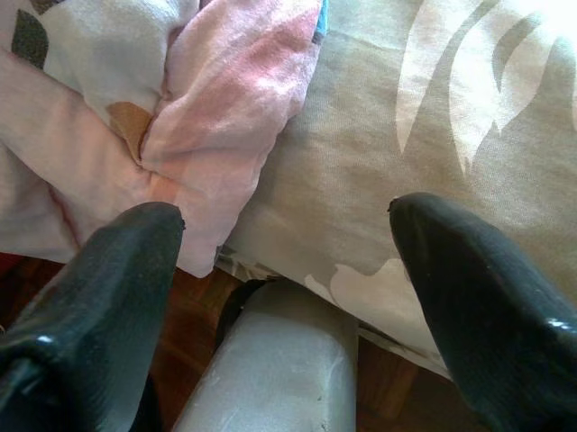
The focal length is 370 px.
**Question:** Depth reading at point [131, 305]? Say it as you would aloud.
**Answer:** Six centimetres

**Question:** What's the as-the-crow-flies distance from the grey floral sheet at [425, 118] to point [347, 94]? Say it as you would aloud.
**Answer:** Three centimetres

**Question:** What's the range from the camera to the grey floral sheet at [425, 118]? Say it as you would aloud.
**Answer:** Thirteen centimetres

